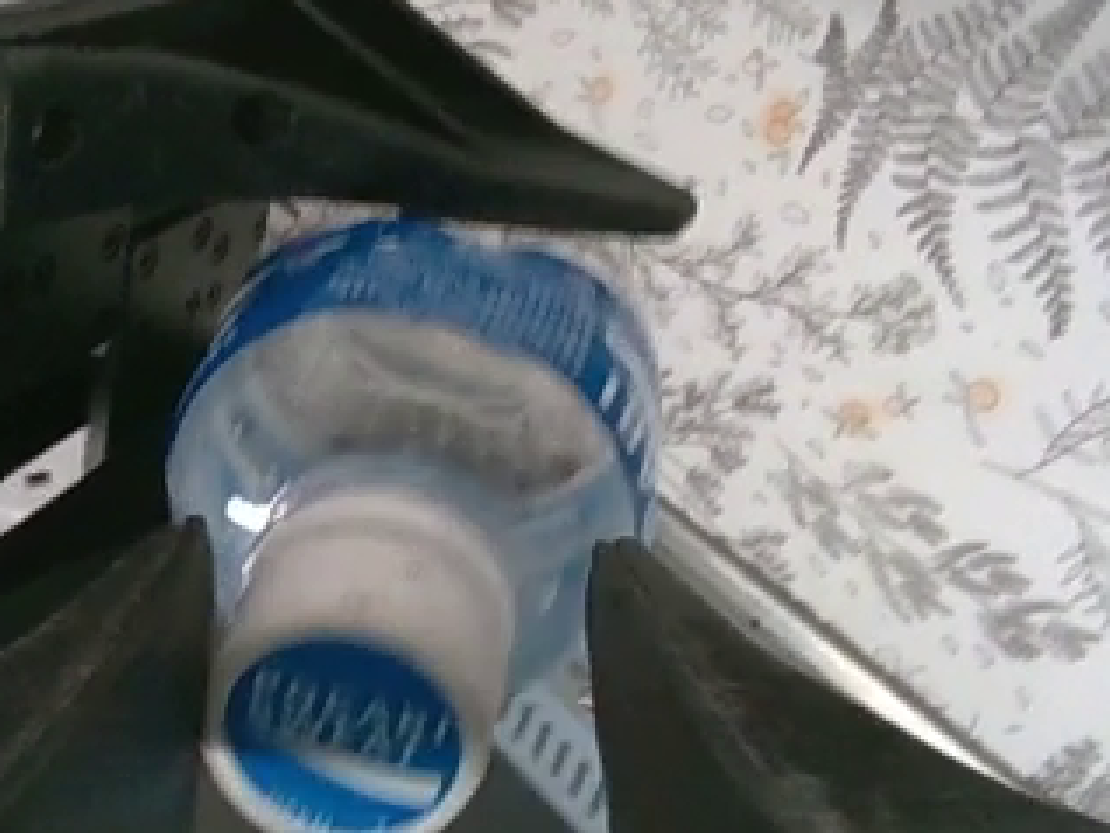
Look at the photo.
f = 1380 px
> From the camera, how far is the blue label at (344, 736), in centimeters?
about 13.5 cm
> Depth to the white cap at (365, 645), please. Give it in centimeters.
about 13.3 cm
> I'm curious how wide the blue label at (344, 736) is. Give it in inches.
about 0.9 in
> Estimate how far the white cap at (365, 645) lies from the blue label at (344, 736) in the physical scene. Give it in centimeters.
about 1.0 cm
